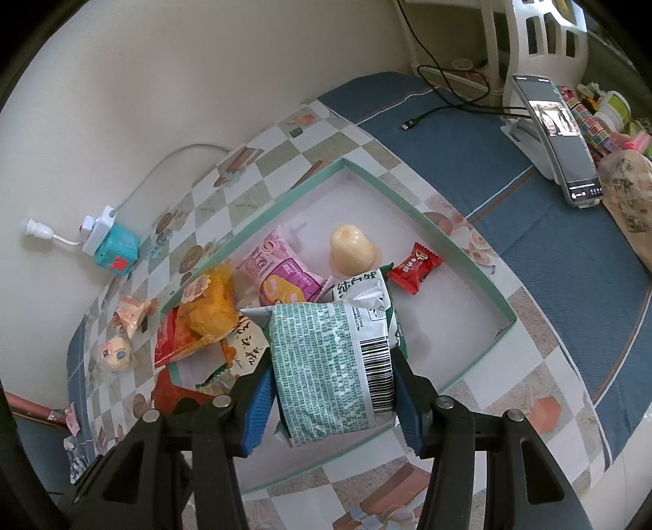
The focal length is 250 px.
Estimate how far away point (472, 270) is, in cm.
16.6
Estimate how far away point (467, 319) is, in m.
0.172
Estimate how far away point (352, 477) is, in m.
0.157
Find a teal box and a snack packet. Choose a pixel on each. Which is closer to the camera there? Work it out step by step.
Teal box: pixel (116, 252), depth: about 36.0 cm
Snack packet: pixel (279, 274), depth: about 20.1 cm
Compare the depths: 20.1 < 36.0
Closer: snack packet
